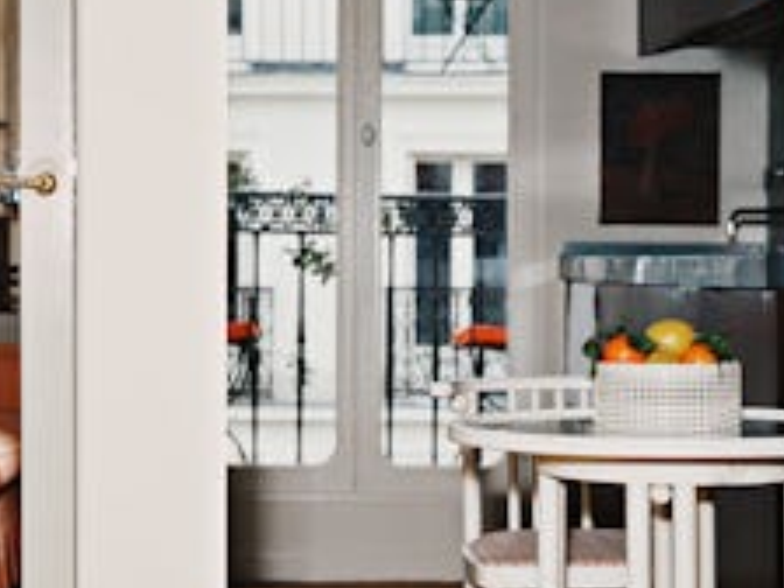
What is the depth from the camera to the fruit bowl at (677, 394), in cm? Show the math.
Edge pixels: (592, 401), (742, 399)
Physical span across the line of sight ≈ 23.9 cm
Span in the image = √((742 - 592)² + (401 - 399)²) = 150 px
Focal length ≈ 2280 px
Distance from the camera = focal length × physical span / span in the image = 2280 × 23.9 / 150 = 363.3 cm
